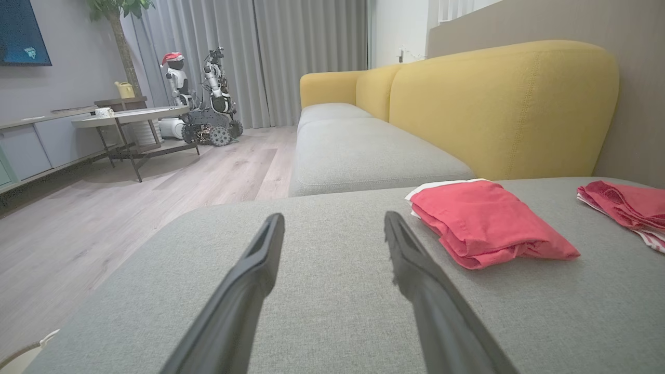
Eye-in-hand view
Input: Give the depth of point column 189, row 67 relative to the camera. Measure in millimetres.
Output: About 3358 millimetres.
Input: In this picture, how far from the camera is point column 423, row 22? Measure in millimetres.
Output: About 1747 millimetres.
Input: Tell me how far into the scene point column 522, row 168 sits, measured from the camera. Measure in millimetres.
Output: About 695 millimetres.
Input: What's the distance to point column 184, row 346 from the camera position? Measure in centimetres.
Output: About 5.5 centimetres.
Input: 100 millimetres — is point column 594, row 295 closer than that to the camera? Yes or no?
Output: No.
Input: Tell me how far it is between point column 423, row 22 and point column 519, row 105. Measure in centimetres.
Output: About 149.4 centimetres.
